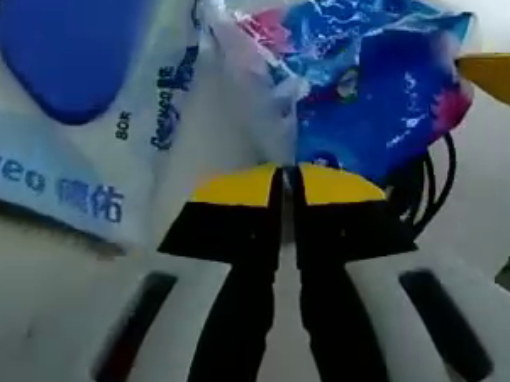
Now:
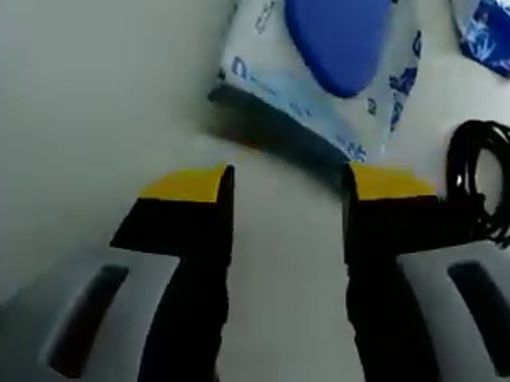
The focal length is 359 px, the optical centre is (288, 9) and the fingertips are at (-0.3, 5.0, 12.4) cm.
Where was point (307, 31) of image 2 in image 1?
[18, 50]
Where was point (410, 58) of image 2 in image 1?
[189, 33]
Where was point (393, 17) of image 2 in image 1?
out of view
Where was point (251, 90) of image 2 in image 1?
out of view
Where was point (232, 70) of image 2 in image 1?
out of view
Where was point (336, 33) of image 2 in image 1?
[65, 36]
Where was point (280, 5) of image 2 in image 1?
out of view
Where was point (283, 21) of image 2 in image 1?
out of view
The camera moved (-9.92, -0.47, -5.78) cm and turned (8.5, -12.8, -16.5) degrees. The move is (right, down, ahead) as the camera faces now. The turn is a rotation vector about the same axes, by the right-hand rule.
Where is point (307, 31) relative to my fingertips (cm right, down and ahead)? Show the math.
Match in image 1: (18, 50)
Lens distortion: too large to triangulate
Depth by eye: about 19.8 cm
Right of the camera = (x - centre x) * depth / focal length = (307 - 288) * 19.8 / 359 = 1.0 cm
Down from the camera = (y - centre y) * depth / focal length = (31 - 9) * 19.8 / 359 = 1.2 cm
Offset = (right, down, depth) - fingertips = (1.0, 1.2, 19.8) - (-0.3, 5.0, 12.4) = (1.3, -3.8, 7.4) cm
Would the fingertips close on that exact spot? no
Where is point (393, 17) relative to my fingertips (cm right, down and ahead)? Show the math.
Match in image 1: out of view, so can't triangulate
Depth by eye: about 25.5 cm
Right of the camera: about 7.7 cm
Down from the camera: about 0.6 cm
Offset = (right, down, depth) - fingertips = (7.7, 0.6, 25.5) - (-0.3, 5.0, 12.4) = (8.0, -4.4, 13.1) cm
Would the fingertips close on that exact spot? no
